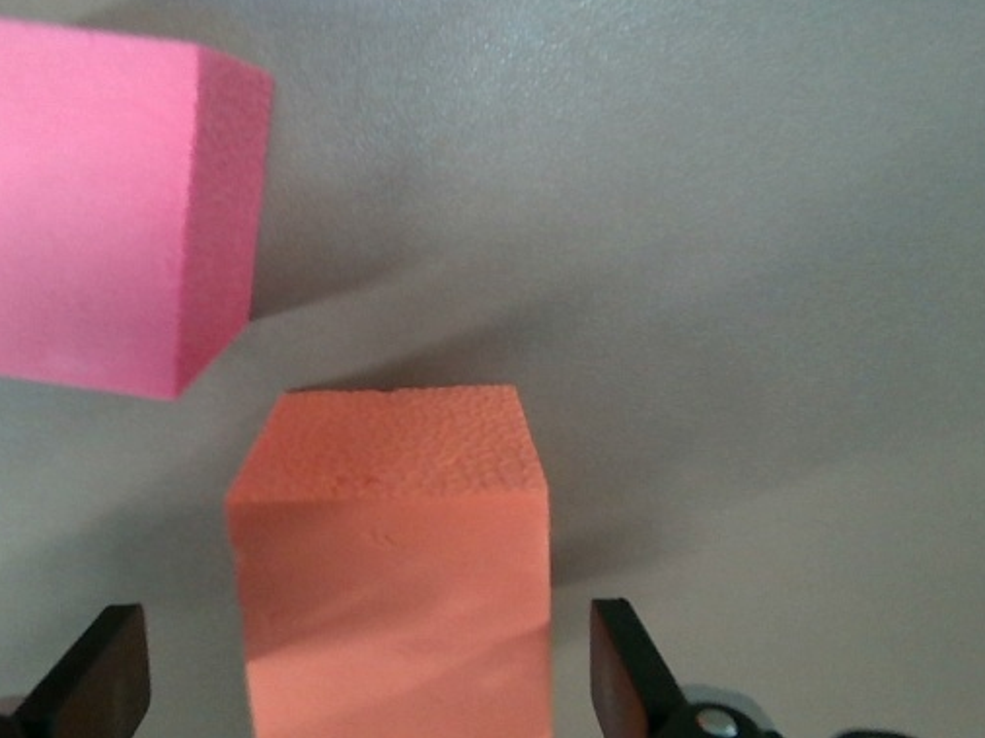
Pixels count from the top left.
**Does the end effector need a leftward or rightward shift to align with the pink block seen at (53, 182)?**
Left, judging by the image.

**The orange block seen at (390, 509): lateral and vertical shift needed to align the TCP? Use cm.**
About 0.5 centimeters right and 3.2 centimeters up.

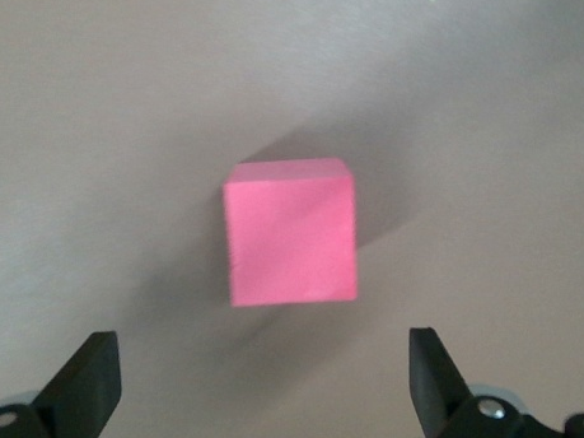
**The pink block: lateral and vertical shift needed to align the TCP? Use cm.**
About 0.7 centimeters right and 2.9 centimeters up.

